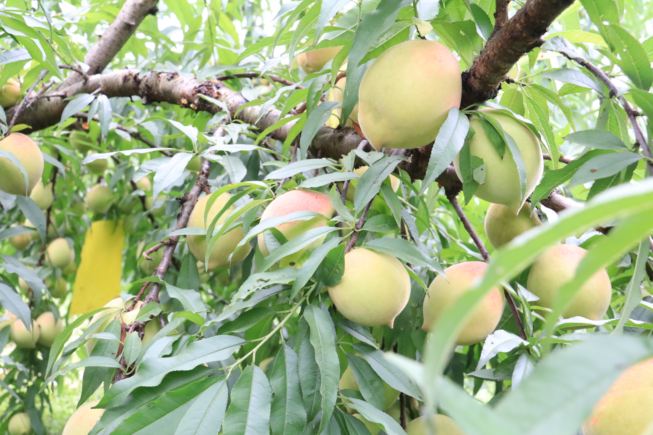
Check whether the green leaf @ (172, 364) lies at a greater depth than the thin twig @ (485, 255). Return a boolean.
false
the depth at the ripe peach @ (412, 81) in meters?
0.482 m
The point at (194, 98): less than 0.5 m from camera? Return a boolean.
false
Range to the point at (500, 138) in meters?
0.508 m
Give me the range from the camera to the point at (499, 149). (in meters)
0.509 m
